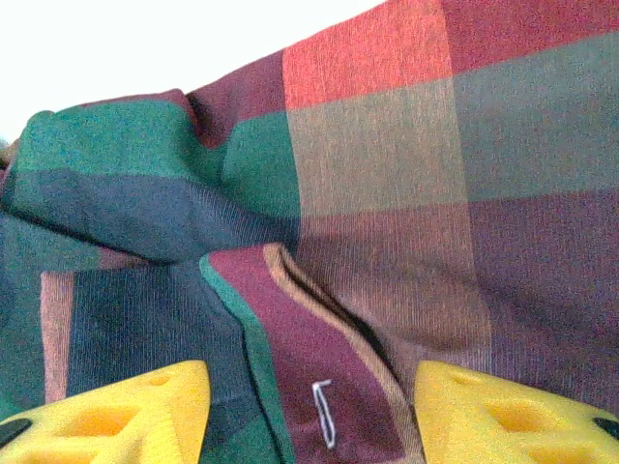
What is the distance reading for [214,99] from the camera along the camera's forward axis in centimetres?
14.6

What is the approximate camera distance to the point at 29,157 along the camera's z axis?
0.179m

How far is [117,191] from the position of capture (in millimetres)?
143

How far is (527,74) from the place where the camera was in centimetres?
9.4

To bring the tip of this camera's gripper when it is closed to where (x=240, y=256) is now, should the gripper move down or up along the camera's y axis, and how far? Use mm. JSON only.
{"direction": "up", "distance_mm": 29}

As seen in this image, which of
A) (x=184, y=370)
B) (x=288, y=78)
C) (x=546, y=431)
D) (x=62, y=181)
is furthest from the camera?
(x=62, y=181)

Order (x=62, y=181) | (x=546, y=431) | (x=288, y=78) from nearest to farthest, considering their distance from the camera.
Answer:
(x=546, y=431) < (x=288, y=78) < (x=62, y=181)

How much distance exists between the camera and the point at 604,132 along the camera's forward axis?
88mm

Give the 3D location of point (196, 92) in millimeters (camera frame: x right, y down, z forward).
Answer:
(-46, -59, 154)

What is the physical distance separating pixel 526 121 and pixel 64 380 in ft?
0.518

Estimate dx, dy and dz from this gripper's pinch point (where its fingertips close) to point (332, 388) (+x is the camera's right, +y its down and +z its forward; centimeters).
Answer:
(0.6, 1.2, 2.4)

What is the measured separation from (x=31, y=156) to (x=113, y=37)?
0.080 m

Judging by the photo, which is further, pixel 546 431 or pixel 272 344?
pixel 272 344

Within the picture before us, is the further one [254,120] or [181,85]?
[181,85]

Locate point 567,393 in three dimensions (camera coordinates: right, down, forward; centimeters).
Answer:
(6.5, 4.0, 9.5)

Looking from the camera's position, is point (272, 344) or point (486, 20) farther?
point (272, 344)

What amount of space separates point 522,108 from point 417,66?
3.0cm

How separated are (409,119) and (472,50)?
0.076 feet

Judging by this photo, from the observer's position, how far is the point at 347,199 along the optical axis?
0.381 feet

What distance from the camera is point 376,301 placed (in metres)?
0.113

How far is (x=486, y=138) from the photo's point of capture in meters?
0.100

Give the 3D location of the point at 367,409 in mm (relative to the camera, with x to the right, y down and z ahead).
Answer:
(17, 52, 113)

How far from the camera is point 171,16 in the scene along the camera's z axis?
18.2 centimetres

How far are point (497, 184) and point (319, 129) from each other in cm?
5.4

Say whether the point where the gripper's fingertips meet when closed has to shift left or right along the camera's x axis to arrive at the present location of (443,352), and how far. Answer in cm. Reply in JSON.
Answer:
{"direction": "right", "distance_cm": 3.7}

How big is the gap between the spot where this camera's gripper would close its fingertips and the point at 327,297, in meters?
0.029
